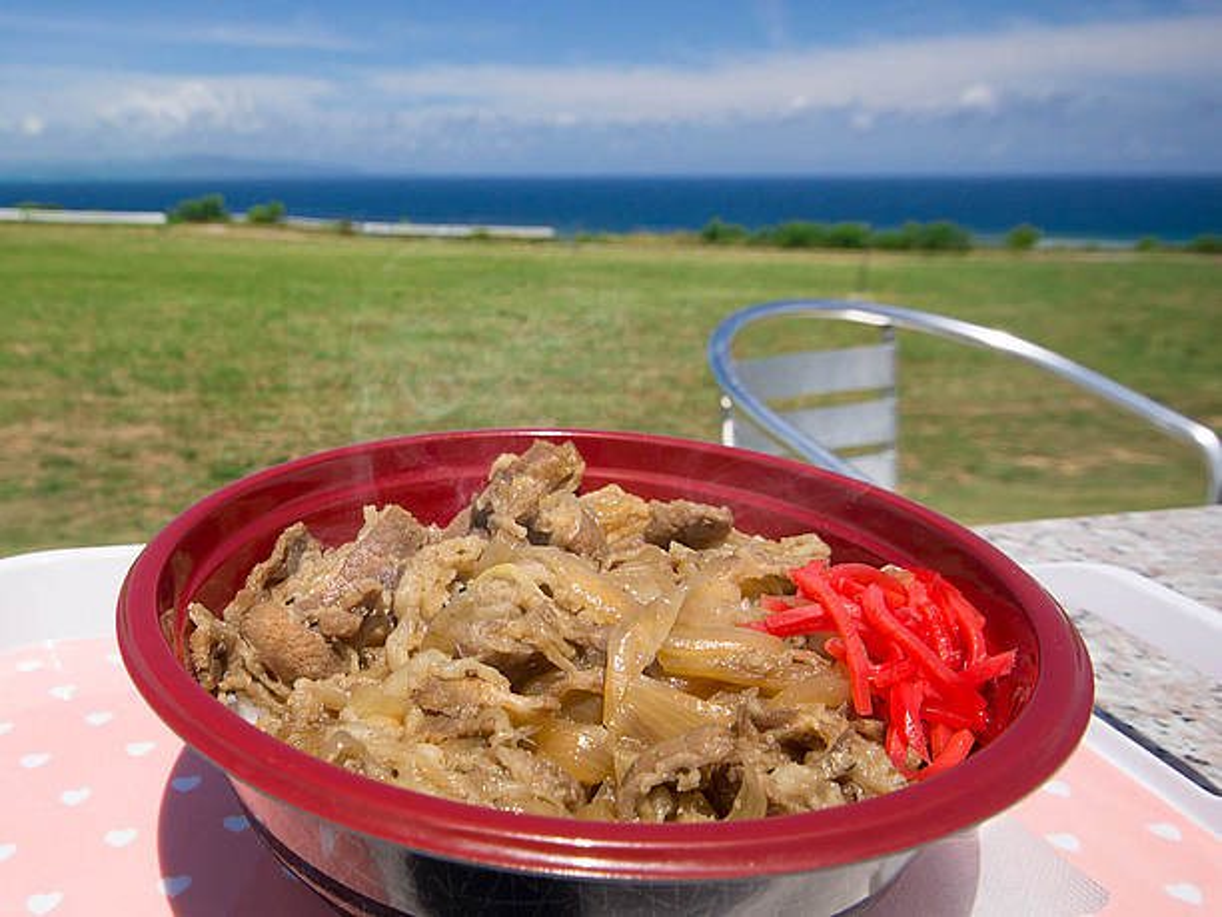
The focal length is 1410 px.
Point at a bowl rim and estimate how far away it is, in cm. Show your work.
Position in the image: (580, 836)
Edges: (140, 692), (1067, 756)
Span in the image = sqrt((1067 - 140)^2 + (756 - 692)^2) = 929 px
True span ≈ 16.5 cm
Distance from the camera = focal length * true span / span in the image = 1410 * 16.5 / 929 = 25.0 cm
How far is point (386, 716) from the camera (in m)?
0.31
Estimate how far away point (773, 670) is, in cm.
31.8
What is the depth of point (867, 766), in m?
0.30
